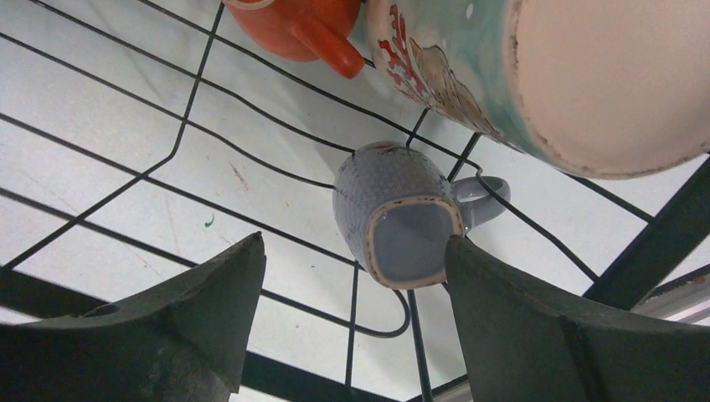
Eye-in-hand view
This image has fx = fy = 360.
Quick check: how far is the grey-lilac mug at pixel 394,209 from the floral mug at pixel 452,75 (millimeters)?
I get 64 mm.

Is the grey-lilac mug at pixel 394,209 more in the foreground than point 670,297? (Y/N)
Y

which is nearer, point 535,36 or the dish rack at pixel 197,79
Point 535,36 is nearer.

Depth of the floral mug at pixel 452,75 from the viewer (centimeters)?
Looks like 10.0 cm.

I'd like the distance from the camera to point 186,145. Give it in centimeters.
About 25.3 cm from the camera.

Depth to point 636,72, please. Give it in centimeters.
That's 7.7 cm.

